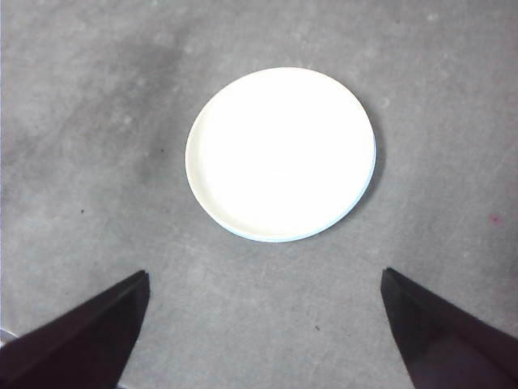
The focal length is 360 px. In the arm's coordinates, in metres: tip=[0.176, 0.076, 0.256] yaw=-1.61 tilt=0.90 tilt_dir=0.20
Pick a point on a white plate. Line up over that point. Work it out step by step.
White plate: at (281, 155)
Spot straight below the gripper: (340, 351)
Gap right in the picture: about -0.047 m
Gap up in the picture: about 0.207 m
Picture right, in the arm's axes = (cos(yaw), sin(yaw)) = (cos(-1.61), sin(-1.61)) = (-0.039, -0.999)
Picture up, in the arm's axes = (-sin(yaw), cos(yaw)) = (0.999, -0.039)
Move = gap right * picture right + gap up * picture up = -0.047 * (-0.039, -0.999) + 0.207 * (0.999, -0.039) = (0.209, 0.039) m
New position = tip + move = (0.176, 0.076) + (0.209, 0.039) = (0.385, 0.115) m
Distance to move = sqrt(0.209^2 + 0.039^2) = 0.213 m
Lined up before the move (within 0.02 m)? 0.213 >= 0.02, so no
